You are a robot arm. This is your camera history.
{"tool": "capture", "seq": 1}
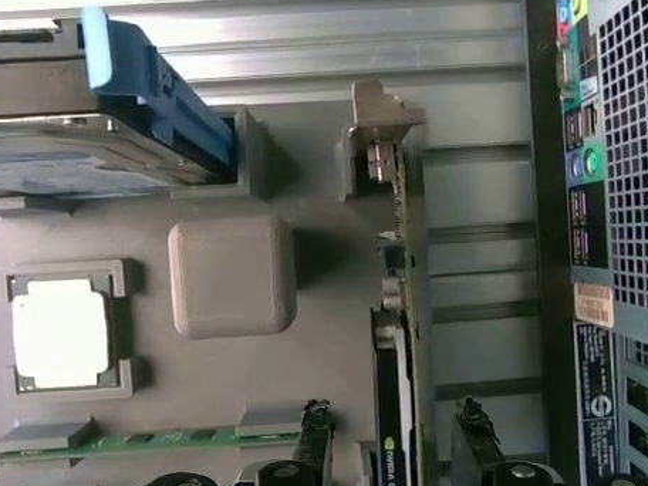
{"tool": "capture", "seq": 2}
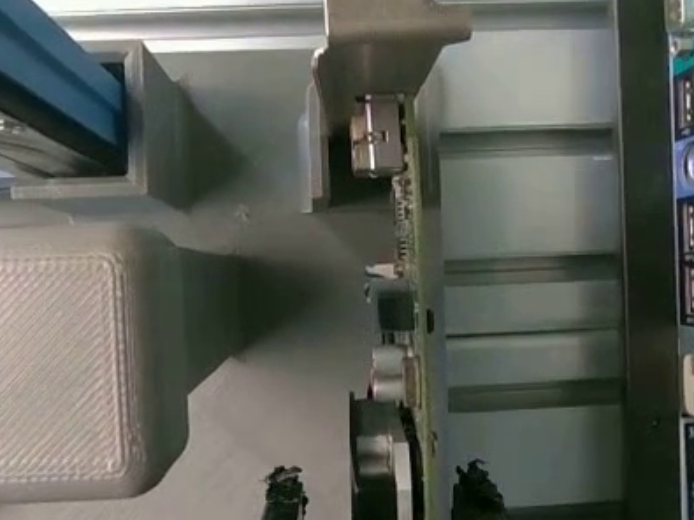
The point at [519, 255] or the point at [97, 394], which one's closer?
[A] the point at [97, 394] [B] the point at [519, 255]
A
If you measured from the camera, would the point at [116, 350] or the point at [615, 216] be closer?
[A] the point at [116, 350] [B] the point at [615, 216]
A
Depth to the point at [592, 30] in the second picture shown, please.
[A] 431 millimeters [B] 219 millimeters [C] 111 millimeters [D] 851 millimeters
B
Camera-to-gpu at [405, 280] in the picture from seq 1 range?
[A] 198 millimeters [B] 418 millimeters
A
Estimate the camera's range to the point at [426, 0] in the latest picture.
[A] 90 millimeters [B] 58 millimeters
A
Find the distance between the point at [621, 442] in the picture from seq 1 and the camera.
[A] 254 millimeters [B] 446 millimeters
A
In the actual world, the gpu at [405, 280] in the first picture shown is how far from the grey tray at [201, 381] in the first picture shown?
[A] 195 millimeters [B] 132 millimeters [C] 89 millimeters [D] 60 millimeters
B
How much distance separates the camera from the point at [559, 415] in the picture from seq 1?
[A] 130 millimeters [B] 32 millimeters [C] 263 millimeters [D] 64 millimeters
C
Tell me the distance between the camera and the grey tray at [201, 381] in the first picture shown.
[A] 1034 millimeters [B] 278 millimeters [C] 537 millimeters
B
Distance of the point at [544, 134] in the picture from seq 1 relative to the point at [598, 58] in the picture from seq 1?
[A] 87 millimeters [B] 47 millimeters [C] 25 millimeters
B
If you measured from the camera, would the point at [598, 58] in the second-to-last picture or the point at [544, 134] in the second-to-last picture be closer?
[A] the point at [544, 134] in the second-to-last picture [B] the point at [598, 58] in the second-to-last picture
B
